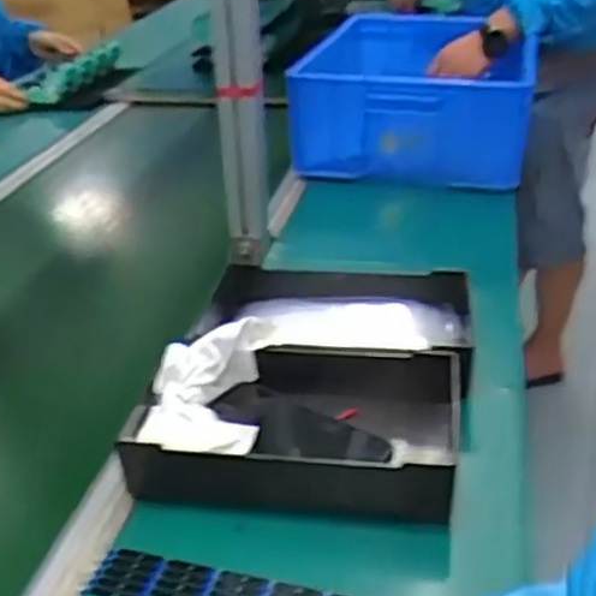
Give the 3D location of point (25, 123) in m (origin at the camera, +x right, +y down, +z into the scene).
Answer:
(-0.556, -0.352, 1.772)

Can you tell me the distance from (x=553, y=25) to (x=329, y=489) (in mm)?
1190

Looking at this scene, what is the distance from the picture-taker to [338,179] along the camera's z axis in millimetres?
1289

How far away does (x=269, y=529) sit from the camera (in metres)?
0.620

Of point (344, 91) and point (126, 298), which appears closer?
point (344, 91)

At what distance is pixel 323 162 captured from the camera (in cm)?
128.4

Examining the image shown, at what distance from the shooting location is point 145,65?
2.153 meters

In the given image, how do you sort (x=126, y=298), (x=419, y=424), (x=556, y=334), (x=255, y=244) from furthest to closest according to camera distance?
1. (x=556, y=334)
2. (x=126, y=298)
3. (x=255, y=244)
4. (x=419, y=424)

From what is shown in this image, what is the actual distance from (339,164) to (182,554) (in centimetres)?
77.3

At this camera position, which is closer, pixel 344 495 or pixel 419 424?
pixel 344 495

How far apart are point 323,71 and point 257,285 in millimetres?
474

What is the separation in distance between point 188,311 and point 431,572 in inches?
34.52

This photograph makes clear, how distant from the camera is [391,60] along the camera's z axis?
161.0 centimetres

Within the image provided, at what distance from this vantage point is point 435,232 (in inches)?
44.83

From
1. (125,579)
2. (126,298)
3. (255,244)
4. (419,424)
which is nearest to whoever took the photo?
(125,579)

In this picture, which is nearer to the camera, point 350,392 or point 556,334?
point 350,392

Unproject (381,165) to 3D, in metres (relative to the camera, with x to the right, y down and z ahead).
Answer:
(0.120, -0.187, 1.226)

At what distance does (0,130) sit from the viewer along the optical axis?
1.757 meters

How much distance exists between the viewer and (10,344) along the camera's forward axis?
3.736ft

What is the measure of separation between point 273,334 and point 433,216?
48.1 centimetres

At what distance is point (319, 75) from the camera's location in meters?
1.238

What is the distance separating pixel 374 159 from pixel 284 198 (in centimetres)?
15.1

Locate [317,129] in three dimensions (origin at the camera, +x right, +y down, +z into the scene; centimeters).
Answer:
(2.9, -24.3, 126.1)
